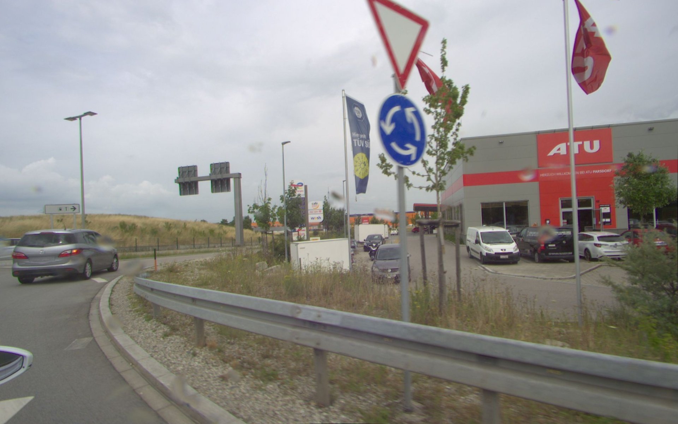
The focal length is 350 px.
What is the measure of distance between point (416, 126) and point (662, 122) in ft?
116

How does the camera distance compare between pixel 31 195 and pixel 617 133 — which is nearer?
pixel 31 195

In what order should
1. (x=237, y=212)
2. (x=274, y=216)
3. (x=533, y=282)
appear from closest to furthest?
(x=533, y=282) → (x=274, y=216) → (x=237, y=212)

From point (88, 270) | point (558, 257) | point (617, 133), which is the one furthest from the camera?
point (617, 133)

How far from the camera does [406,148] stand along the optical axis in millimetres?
2821

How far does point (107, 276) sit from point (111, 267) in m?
1.68

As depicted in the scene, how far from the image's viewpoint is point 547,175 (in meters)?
28.9

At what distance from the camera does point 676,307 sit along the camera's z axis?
661 cm

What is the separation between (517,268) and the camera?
55.7 ft

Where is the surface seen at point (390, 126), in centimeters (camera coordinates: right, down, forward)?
(39, -69, 270)

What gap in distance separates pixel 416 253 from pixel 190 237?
41.0 m

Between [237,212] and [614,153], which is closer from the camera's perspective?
[614,153]

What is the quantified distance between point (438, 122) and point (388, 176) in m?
3.88

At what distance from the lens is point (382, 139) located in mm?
2643

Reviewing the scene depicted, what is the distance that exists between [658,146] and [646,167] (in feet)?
51.3

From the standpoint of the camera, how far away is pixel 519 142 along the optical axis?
29.3 m

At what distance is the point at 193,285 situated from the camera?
9.22m

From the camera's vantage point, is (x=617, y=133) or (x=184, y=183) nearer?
(x=617, y=133)

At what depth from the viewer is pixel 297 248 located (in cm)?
1524

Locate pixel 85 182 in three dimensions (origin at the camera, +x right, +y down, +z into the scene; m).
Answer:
(-14.56, -1.98, 19.89)

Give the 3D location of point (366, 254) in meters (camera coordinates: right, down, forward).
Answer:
(2.29, 2.95, 29.55)

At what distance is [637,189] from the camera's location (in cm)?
1597

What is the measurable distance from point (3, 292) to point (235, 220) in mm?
26222
